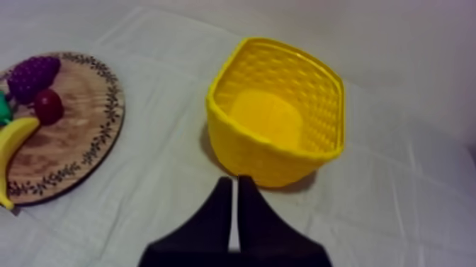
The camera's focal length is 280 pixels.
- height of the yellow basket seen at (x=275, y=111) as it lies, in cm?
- roughly 10.9 centimetres
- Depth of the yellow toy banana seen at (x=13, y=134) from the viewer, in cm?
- roughly 28.2 centimetres
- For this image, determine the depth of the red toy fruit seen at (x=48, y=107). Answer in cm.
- roughly 32.3 centimetres
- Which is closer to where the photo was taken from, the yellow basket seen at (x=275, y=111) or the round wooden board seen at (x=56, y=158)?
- the round wooden board
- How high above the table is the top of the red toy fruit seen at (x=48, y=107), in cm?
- roughly 4.3 centimetres
